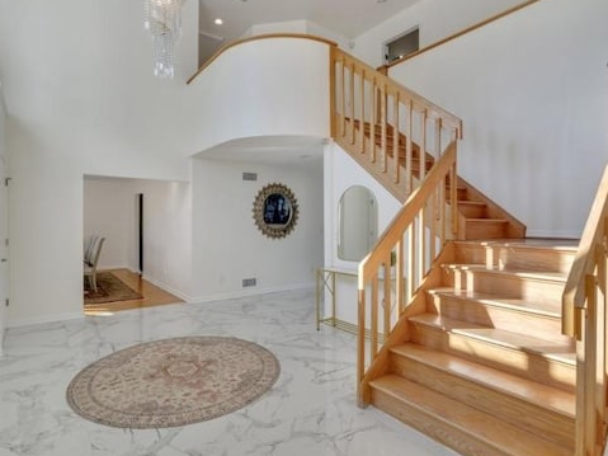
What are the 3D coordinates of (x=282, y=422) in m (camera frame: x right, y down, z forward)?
(-0.15, 1.30, 2.43)

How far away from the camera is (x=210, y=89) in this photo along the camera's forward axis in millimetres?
5269

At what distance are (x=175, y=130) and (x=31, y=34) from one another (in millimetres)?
2134

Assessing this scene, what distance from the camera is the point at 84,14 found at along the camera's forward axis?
15.9ft

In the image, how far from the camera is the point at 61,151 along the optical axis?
4720 mm

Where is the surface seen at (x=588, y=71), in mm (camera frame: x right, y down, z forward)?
(2867, -1586, 3841)

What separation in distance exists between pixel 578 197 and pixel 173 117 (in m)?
5.42

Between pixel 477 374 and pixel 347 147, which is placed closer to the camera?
pixel 477 374

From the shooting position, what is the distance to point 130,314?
4.99m

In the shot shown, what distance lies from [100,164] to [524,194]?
551 cm

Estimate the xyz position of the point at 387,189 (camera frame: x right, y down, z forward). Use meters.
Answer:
(0.91, -0.42, 4.06)

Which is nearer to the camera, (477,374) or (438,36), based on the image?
(477,374)

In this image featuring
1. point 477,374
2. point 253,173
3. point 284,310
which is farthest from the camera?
point 253,173

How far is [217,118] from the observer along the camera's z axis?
5.05 metres

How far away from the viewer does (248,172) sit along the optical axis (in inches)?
251

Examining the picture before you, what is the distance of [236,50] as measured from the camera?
4.73 meters

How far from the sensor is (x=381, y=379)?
2662 mm

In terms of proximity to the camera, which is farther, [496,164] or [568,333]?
[496,164]

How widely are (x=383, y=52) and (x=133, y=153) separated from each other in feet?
16.4

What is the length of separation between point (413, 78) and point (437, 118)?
2.45 m

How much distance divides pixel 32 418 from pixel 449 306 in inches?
121

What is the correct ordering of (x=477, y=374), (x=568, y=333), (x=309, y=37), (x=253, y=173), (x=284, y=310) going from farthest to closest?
(x=253, y=173) > (x=284, y=310) > (x=309, y=37) > (x=477, y=374) > (x=568, y=333)

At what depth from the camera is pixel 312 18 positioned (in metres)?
6.83
